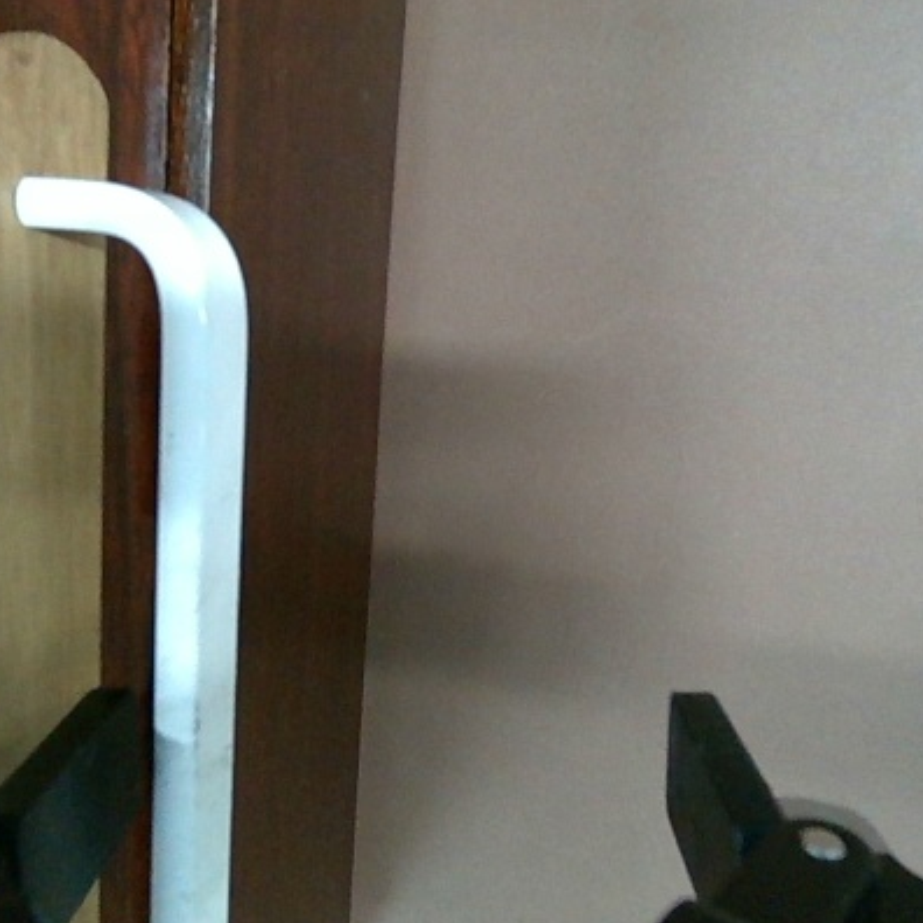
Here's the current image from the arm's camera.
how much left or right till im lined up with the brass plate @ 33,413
0.054 meters left

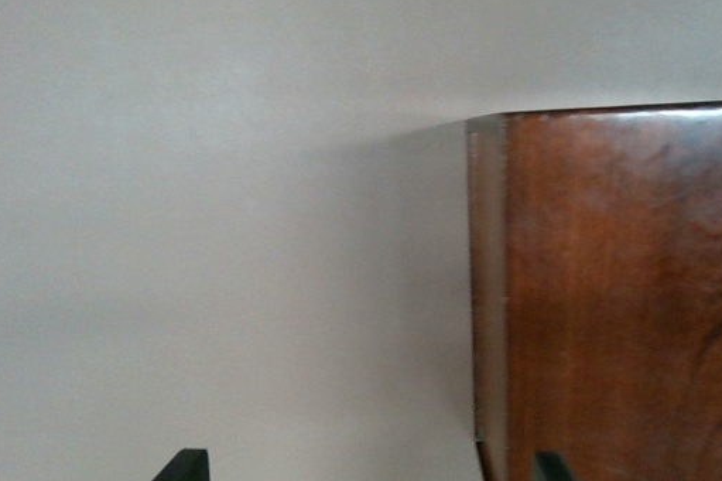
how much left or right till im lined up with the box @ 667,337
0.180 meters right

